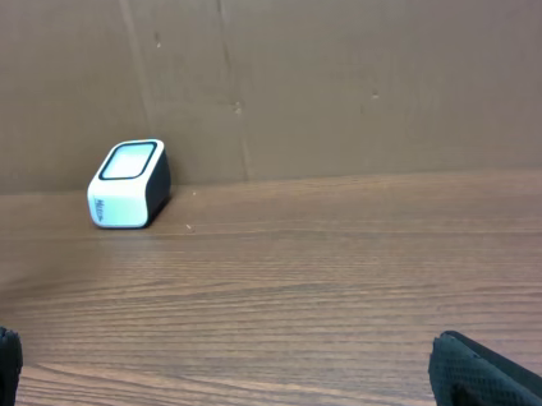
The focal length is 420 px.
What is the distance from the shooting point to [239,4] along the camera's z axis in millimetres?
546

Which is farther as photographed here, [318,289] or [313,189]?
[313,189]

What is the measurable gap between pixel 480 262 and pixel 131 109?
522 millimetres

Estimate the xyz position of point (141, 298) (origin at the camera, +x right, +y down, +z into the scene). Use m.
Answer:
(-0.134, 0.098, 0.417)

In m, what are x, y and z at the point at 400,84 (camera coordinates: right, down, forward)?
(0.169, -0.156, 0.560)

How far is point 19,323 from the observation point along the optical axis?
0.401m

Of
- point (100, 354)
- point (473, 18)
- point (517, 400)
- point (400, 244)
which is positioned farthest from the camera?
point (473, 18)

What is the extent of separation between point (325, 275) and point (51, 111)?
54.2 centimetres

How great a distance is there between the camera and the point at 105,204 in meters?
0.546

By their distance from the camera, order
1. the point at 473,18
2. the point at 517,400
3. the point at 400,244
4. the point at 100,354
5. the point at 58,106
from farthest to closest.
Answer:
the point at 58,106 → the point at 473,18 → the point at 400,244 → the point at 100,354 → the point at 517,400

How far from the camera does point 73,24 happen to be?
59.4 cm

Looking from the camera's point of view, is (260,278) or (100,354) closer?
(100,354)

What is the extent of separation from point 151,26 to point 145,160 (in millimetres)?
193

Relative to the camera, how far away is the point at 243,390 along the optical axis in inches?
12.11

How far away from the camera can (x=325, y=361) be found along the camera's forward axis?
324mm

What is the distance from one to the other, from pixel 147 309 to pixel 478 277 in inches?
12.29

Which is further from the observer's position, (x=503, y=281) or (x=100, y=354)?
(x=503, y=281)

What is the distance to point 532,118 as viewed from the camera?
552 millimetres

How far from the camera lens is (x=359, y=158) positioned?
2.022 ft

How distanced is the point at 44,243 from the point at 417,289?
47.5cm

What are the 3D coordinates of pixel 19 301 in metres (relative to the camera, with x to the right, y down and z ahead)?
(-0.276, 0.109, 0.433)

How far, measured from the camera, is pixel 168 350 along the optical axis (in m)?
0.350

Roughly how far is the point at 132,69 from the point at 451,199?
482 millimetres
